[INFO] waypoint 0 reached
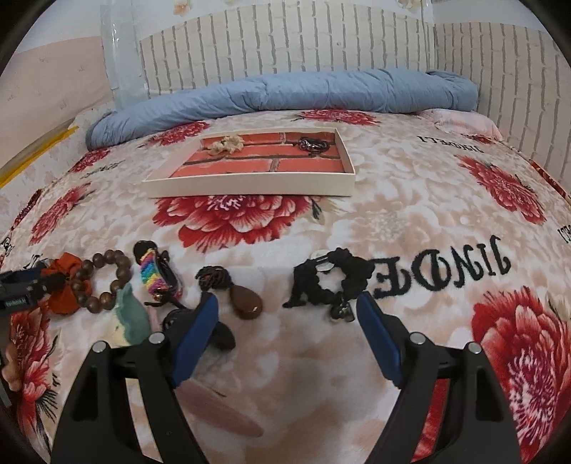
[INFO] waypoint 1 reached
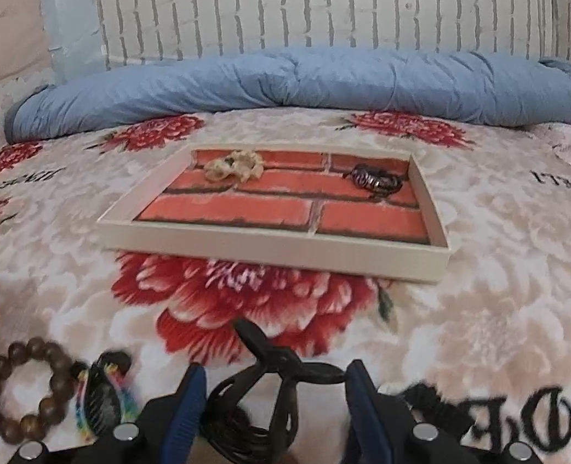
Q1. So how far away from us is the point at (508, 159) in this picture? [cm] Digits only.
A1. 53.7

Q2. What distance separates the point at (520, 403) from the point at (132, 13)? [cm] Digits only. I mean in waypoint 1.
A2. 152.0

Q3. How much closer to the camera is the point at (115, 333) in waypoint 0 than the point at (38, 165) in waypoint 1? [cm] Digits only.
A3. 51.4

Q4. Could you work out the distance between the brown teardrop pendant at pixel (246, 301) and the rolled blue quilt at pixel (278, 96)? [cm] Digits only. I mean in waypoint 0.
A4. 79.9

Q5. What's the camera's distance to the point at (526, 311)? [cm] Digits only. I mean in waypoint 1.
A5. 22.3

